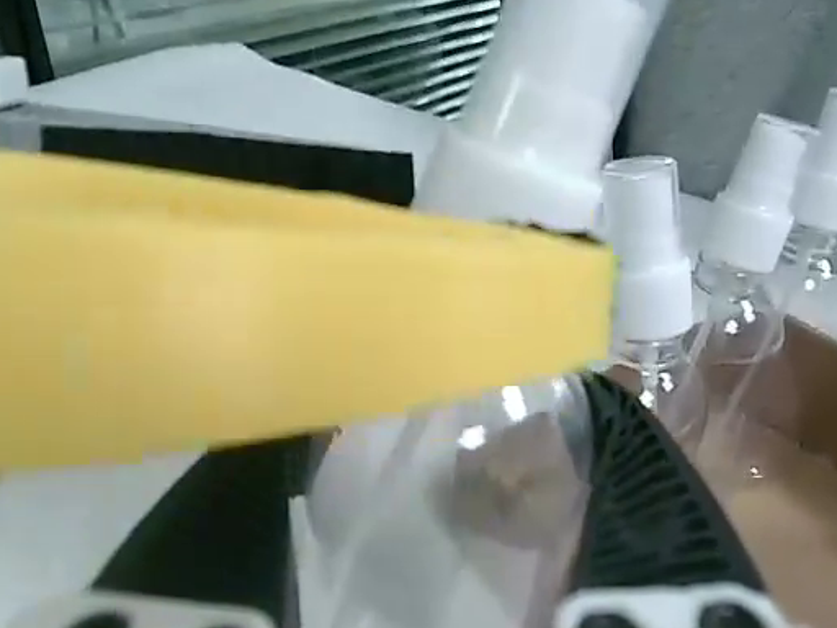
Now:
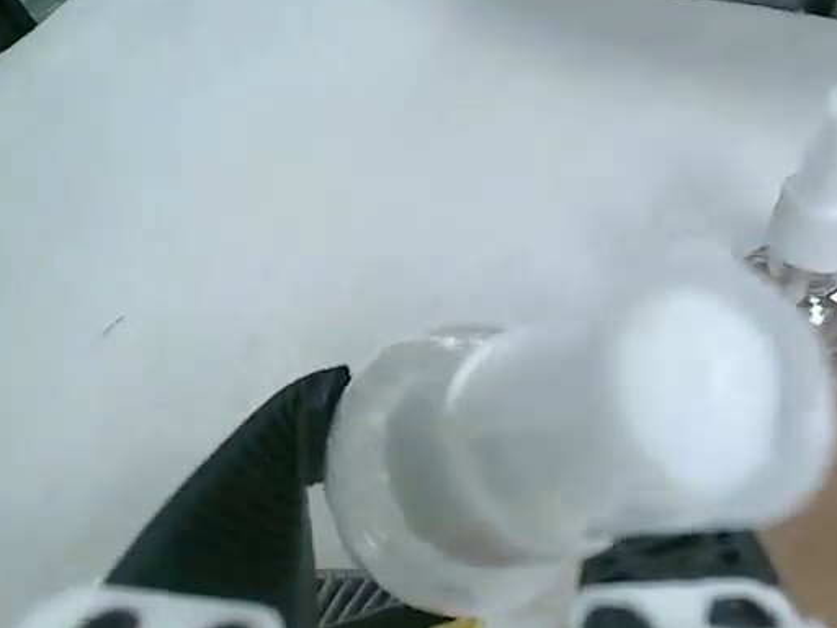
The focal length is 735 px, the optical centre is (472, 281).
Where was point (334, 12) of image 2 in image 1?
[330, 129]
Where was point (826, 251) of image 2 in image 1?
[740, 242]
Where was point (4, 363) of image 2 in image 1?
out of view
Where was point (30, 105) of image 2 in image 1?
hidden
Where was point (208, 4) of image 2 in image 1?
[217, 101]
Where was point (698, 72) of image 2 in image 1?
hidden
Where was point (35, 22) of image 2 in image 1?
[50, 78]
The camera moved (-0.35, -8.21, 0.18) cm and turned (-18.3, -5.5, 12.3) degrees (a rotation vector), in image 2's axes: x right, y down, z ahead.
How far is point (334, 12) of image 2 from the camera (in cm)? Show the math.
Same point in image 1: (330, 129)
Lens distortion: small
Corrected for the turn = (330, 129) rotated by (18.3, 5.5, -12.3) degrees = (331, -104)
Shift in y = -104 - 12 = -116 px
Pixels from centre = -104 - 281 = -385 px
Depth = (focal length · move down - pixels from centre · move ahead) / shift = (735 · (-8.21) - (-385) · 0.18) / (-116) = (-6034.35 - (-69.3)) / (-116) = -5965.05 / (-116) = 51.4 cm
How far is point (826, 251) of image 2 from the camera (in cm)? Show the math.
Same point in image 1: (740, 242)
Lens distortion: small
Corrected for the turn = (740, 242) rotated by (18.3, 5.5, -12.3) degrees = (807, -86)
Shift in y = -86 - 251 = -337 px
Pixels from centre = -86 - 281 = -367 px
Depth = (focal length · move down - pixels from centre · move ahead) / shift = (735 · (-8.21) - (-367) · 0.18) / (-337) = (-6034.35 - (-66.06)) / (-337) = -5968.29 / (-337) = 17.7 cm
